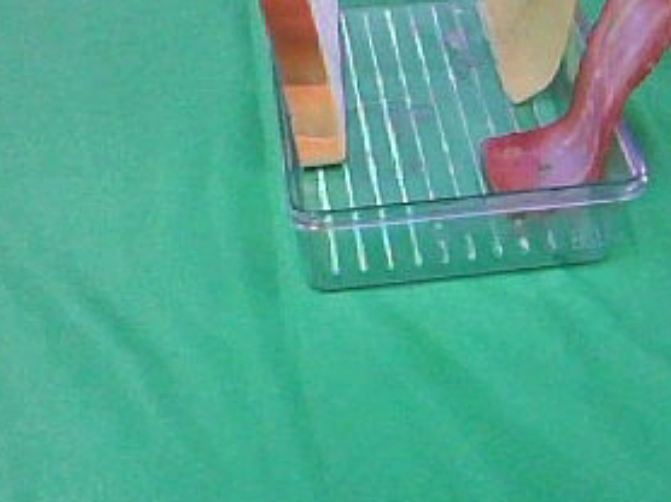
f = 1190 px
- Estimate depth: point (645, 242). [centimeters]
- 47.9 cm
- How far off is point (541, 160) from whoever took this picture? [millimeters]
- 498 mm
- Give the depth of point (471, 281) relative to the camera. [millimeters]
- 467 mm
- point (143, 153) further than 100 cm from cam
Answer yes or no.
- no
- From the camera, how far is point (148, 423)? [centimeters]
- 42.8 cm
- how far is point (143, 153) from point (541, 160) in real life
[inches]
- 6.7 in
